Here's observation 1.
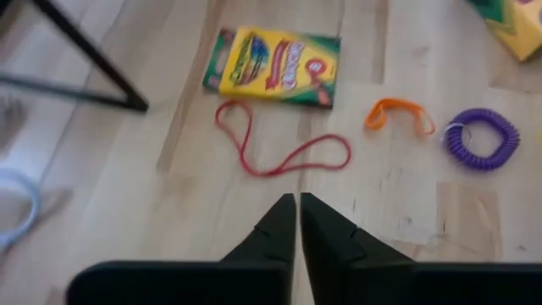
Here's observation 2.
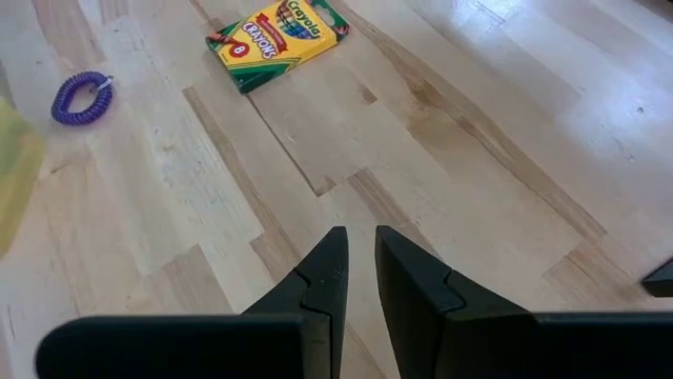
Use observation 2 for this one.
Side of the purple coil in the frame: left.
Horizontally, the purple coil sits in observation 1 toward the right.
